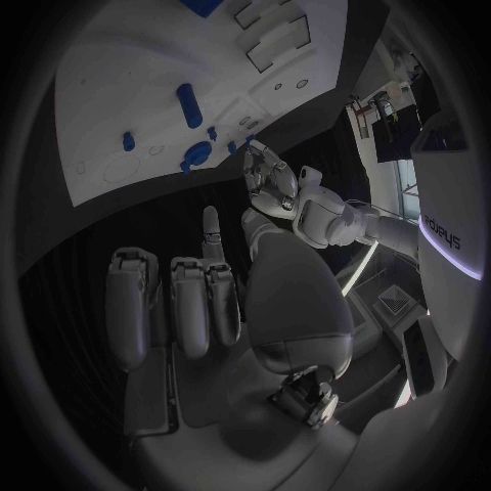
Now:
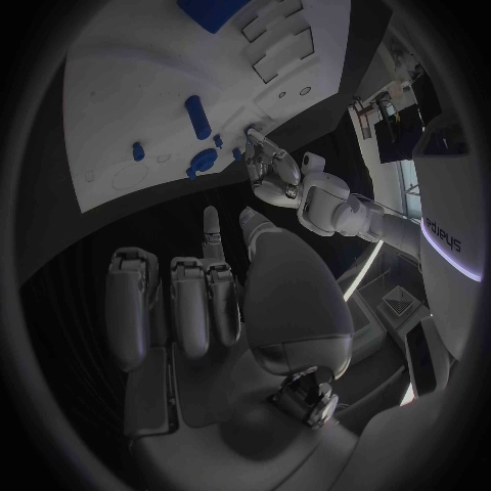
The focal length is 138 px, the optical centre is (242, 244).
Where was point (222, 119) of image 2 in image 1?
[216, 110]
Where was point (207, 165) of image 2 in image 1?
[201, 158]
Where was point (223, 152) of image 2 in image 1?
[218, 146]
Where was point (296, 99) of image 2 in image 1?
[292, 92]
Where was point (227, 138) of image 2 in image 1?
[222, 131]
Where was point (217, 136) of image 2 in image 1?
[211, 128]
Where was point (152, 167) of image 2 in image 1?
[145, 159]
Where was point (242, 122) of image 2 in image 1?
[237, 114]
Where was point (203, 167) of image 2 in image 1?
[197, 160]
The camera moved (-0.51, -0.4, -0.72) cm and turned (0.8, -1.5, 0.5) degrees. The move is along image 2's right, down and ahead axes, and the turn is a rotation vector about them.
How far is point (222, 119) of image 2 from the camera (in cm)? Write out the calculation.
Same point in image 1: (216, 110)
Lens distortion: too large to triangulate
Depth ≈ 18.4 cm
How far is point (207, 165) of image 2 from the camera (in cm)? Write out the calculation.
Same point in image 1: (201, 158)
Lens distortion: too large to triangulate
Depth ≈ 27.9 cm
